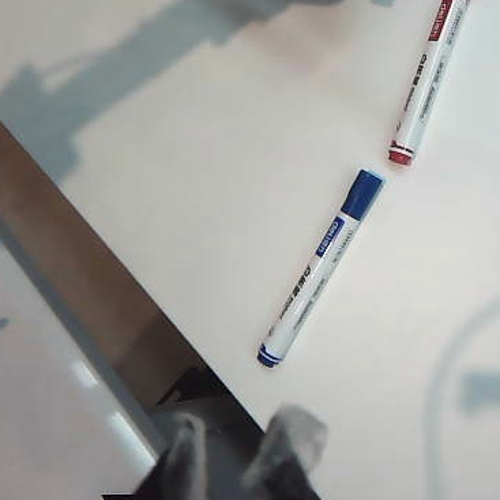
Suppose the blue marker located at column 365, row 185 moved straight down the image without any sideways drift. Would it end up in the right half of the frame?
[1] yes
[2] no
1
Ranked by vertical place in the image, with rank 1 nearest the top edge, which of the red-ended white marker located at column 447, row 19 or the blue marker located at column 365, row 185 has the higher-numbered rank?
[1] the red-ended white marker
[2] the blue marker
2
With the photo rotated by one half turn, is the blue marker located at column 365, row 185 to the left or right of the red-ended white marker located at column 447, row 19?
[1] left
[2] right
2
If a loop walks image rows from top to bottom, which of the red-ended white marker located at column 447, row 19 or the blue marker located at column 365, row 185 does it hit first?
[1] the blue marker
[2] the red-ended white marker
2
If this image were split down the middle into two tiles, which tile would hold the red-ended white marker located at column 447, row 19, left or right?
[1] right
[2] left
1
